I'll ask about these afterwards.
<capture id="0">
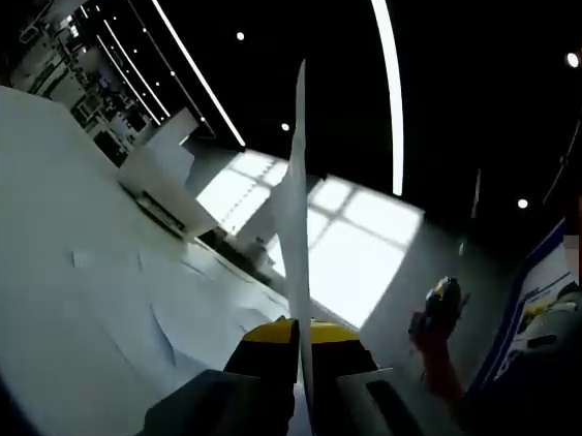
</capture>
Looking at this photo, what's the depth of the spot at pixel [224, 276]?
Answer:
2.5 feet.
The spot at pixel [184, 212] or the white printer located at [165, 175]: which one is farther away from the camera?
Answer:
The spot at pixel [184, 212].
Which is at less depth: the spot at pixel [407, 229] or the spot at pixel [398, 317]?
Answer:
The spot at pixel [398, 317].
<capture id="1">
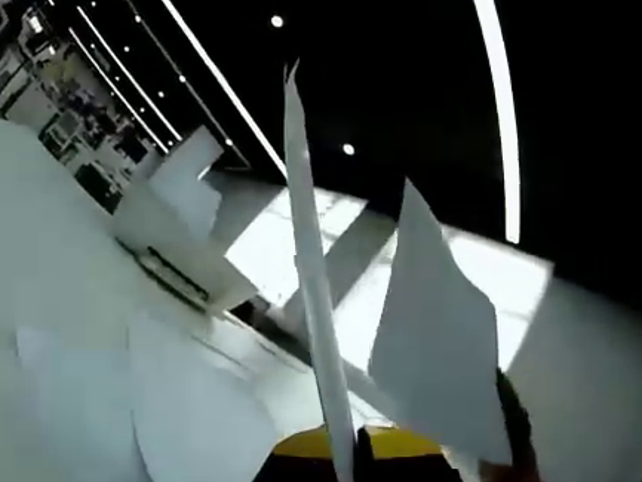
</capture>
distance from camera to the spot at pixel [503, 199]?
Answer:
9.3 feet.
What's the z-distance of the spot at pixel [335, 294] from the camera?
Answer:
10.8 feet.
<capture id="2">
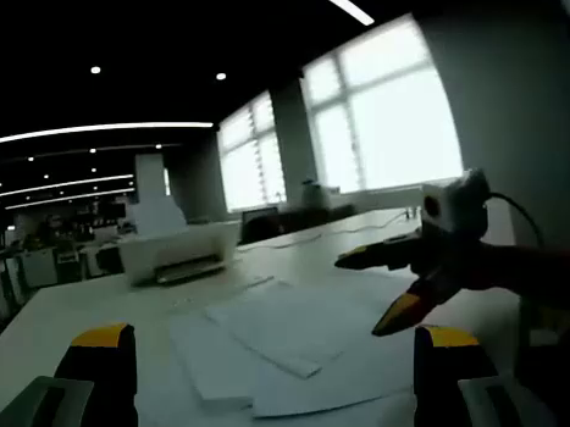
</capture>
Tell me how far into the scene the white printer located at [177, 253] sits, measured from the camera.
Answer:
2.7 feet.
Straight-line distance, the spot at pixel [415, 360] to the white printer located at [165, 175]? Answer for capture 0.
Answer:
8.7 feet.
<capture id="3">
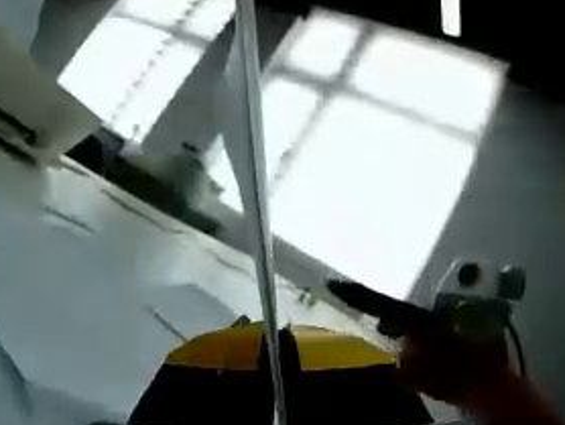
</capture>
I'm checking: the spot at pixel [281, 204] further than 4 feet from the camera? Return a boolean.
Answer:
True
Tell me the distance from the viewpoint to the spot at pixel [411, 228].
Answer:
8.2 feet.
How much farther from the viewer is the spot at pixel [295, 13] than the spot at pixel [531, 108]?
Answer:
2.9 feet.
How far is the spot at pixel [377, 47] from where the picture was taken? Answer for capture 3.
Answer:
9.9 feet.
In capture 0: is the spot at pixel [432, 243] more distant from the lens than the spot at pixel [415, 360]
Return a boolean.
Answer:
True
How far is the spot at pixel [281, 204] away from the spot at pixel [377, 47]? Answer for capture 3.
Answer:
4.6 feet.
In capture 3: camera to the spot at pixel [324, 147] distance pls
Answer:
9.4 feet.
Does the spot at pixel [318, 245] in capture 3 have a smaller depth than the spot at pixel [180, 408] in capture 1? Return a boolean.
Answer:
False
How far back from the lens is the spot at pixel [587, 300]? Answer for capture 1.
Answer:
6.6 feet.
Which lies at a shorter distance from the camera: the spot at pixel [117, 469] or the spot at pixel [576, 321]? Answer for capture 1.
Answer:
The spot at pixel [117, 469].
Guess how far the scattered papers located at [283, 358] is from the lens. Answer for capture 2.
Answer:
0.9 feet.
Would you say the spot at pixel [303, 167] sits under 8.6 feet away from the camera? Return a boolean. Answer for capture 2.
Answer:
False
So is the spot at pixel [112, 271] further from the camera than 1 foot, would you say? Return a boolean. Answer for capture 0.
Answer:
False
